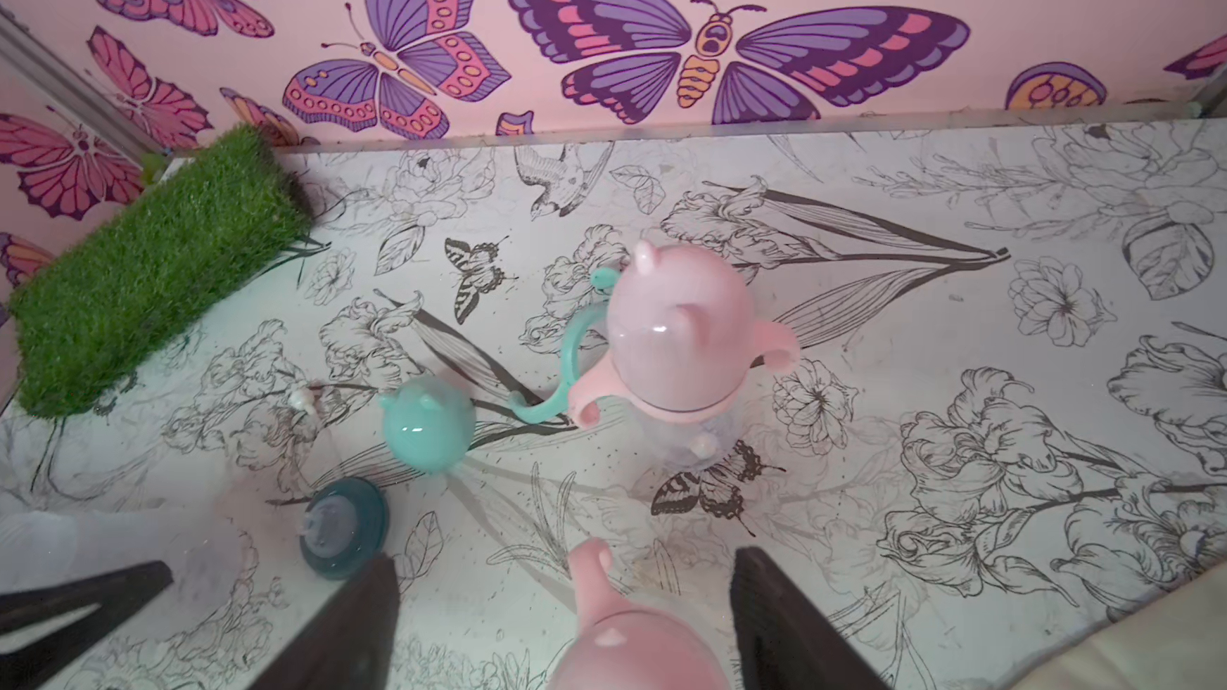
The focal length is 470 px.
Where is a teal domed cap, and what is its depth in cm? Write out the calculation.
Location: (427, 412)
Edge pixels: (406, 381), (451, 465)
Span in the image = sqrt((451 - 406)^2 + (465 - 381)^2) = 95 px
Physical span ≈ 7.0 cm
Distance = focal length * physical span / span in the image = 470 * 7.0 / 95 = 34.6 cm
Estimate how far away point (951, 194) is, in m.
0.383
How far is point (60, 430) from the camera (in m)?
0.492
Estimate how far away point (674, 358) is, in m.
0.193
